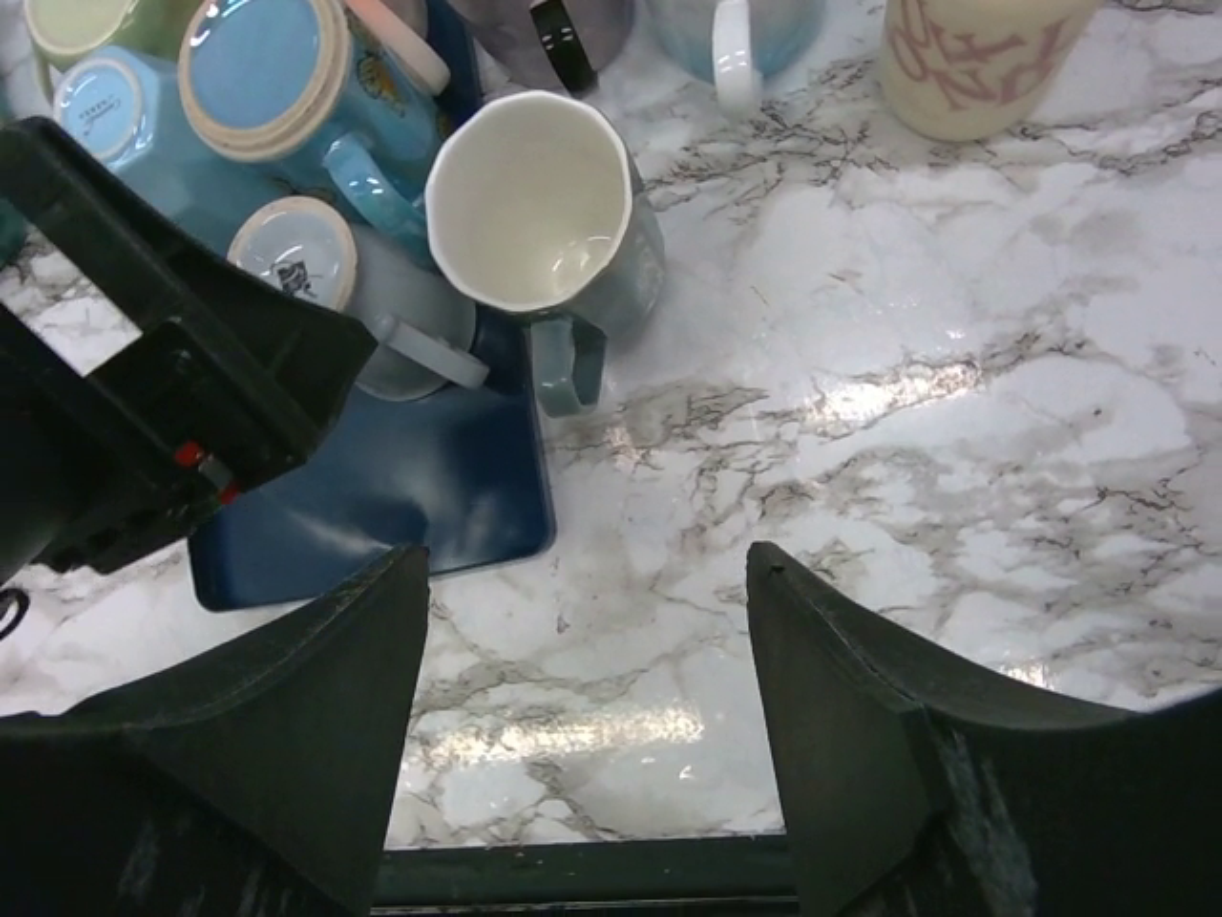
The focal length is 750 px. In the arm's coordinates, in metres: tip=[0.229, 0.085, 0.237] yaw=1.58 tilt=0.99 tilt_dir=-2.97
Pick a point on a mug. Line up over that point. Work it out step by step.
Mug: at (298, 247)
Where the gripper would land: (720, 545)
Offset right in the image: about -0.168 m
Offset up in the image: about 0.132 m
Image right, in the arm's axes = (cos(yaw), sin(yaw)) = (cos(1.58), sin(1.58)) = (-0.009, 1.000)
Image up, in the arm's axes = (-sin(yaw), cos(yaw)) = (-1.000, -0.009)
Move = offset right * image right + offset up * image up = -0.168 * (-0.009, 1.000) + 0.132 * (-1.000, -0.009) = (-0.130, -0.169) m
Target = tip + move = (0.229, 0.085) + (-0.130, -0.169) = (0.099, -0.084) m
Distance to move = sqrt((-0.130)^2 + (-0.169)^2) = 0.213 m
Lined up before moving (within 0.02 m)? 0.213 >= 0.02, so no
